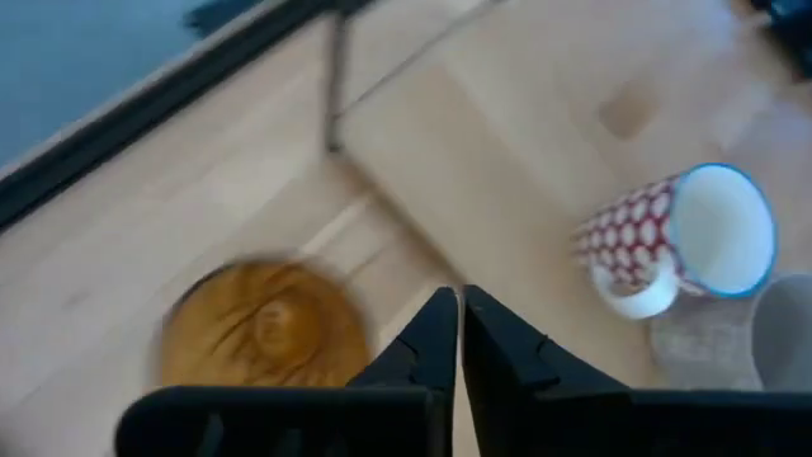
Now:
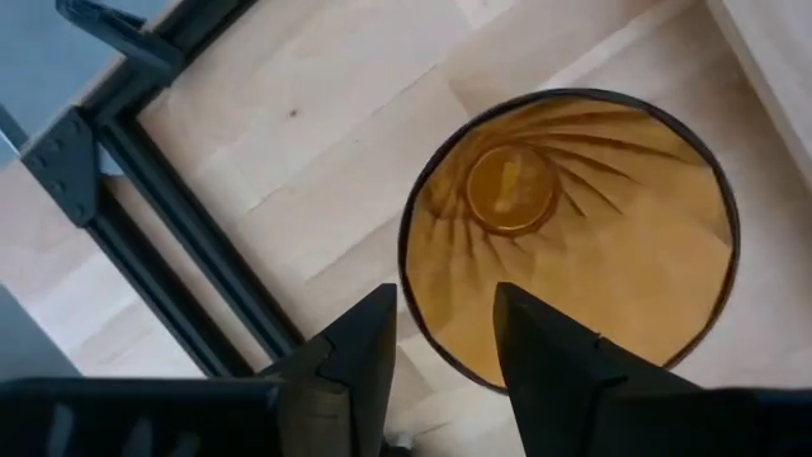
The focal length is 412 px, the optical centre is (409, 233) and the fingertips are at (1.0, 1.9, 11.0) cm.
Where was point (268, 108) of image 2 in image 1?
[42, 295]
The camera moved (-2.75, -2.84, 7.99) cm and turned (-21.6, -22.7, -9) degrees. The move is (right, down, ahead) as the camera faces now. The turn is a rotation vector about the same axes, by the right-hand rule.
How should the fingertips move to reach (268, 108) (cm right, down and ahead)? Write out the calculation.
Match in image 1: (42, 295)
Lens distortion: small
Corrected for the turn = (42, 295) rotated by (21.6, 22.7, 9) degrees = (267, 103)
Shift in y = 103 - 108 = -5 px, too small to triangulate
Estimated depth ≈ 27.3 cm
Right of the camera = (x - centre x) · depth / focal length = (268 - 409) · 27.3 / 412 = -9.3 cm
Down from the camera = (y - centre y) · depth / focal length = (108 - 233) · 27.3 / 412 = -8.3 cm
From the fingertips = (right, down, depth) - fingertips = (-9.3, -8.3, 27.3) - (1.0, 1.9, 11.0) = (-10.3, -10.2, 16.3) cm
Would the fingertips close on that exact spot? no
